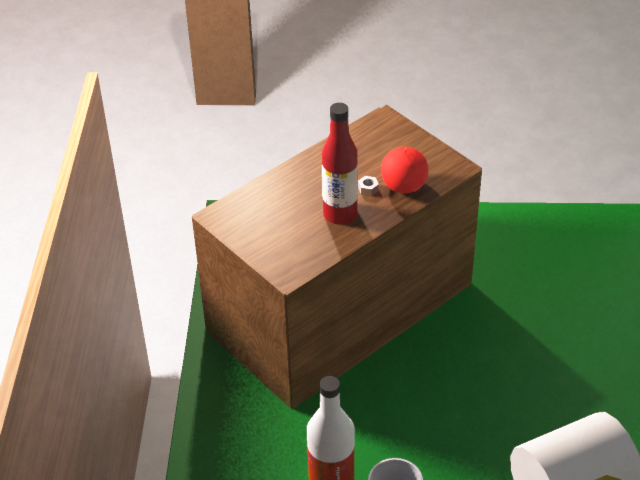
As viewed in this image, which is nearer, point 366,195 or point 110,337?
point 366,195

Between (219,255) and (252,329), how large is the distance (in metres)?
0.149

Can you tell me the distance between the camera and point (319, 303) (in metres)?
2.119

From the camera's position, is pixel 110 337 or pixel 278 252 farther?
pixel 110 337

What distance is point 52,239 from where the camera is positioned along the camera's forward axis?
2.107 meters

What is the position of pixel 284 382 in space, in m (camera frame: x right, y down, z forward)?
(-0.063, 0.253, 2.211)

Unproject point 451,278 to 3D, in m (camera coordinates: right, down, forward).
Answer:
(0.252, 0.074, 2.392)

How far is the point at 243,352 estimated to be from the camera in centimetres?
229.1

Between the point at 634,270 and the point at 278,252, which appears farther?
the point at 634,270

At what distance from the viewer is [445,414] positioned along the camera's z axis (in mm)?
2232

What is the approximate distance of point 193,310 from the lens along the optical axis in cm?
242.5

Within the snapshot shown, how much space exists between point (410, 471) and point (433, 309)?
44.5cm

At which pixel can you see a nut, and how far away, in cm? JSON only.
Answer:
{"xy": [368, 186], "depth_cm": 219.9}

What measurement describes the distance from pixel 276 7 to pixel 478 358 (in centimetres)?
221.8

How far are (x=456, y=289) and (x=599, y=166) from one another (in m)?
1.353

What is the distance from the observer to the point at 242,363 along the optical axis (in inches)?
91.35

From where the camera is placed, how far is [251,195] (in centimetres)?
221.3

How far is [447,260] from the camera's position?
2.343 m
